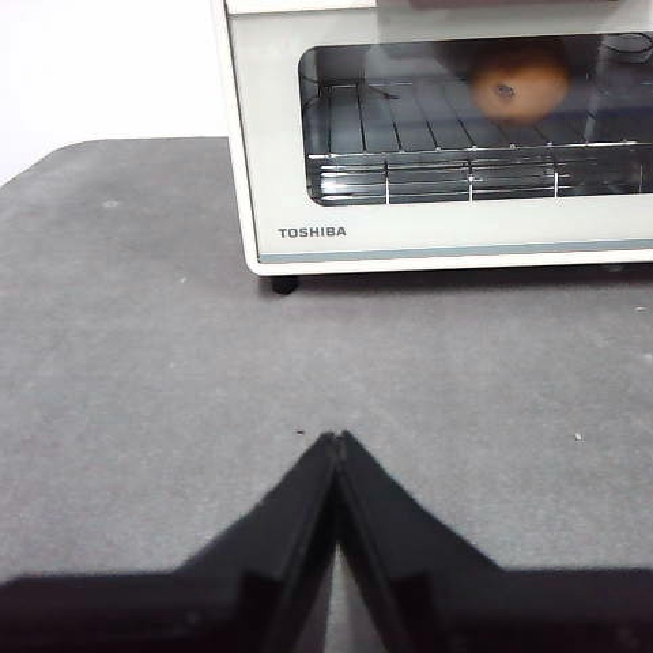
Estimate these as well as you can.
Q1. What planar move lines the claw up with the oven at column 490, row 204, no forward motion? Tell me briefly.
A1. Jog 9.1 centimetres to the right and 1.0 centimetres up.

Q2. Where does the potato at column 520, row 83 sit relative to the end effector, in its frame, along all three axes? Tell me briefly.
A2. The fingertips need to go 9.8 centimetres to the right, 7.7 centimetres up and 25.1 centimetres forward.

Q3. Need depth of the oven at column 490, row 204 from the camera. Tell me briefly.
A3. It's 36.9 centimetres away.

